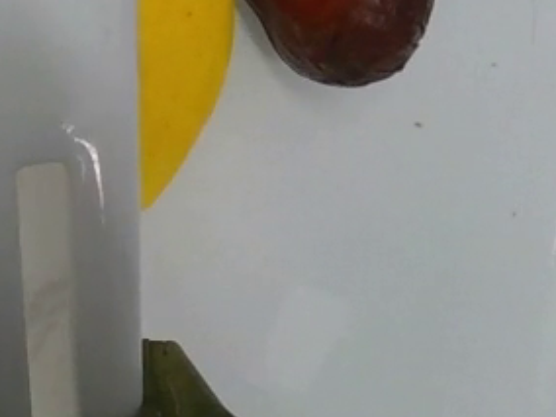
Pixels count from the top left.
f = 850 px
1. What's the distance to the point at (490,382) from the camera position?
Roughly 374mm from the viewpoint.
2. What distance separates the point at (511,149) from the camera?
Somewhere near 348mm.
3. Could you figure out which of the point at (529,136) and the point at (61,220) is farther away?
the point at (529,136)
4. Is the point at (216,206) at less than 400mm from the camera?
Yes
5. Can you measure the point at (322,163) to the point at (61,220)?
Roughly 223mm.
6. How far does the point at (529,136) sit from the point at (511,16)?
Best guess: 47mm.
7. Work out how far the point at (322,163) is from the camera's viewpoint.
Somewhere near 314mm.
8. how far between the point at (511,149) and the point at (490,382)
It comes to 99mm.
